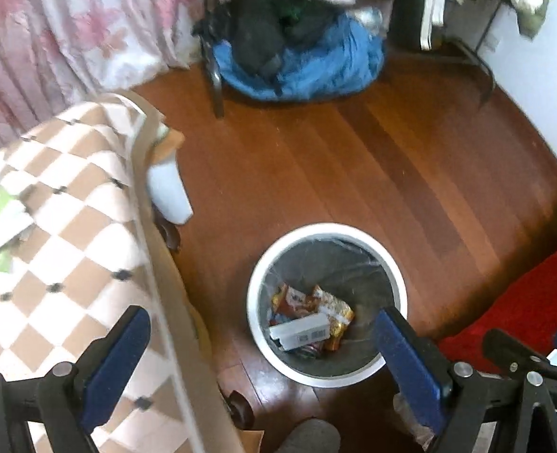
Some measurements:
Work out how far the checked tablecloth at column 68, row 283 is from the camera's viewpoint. 22.6 cm
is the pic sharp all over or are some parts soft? It's soft in places, with the checked cloth on the left looking blurry.
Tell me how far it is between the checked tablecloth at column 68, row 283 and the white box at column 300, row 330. 40.3 cm
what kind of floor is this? reddish-brown wood-look floor
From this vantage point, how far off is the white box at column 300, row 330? 51.5 cm
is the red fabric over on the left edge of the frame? No, the red fabric is on the right side.
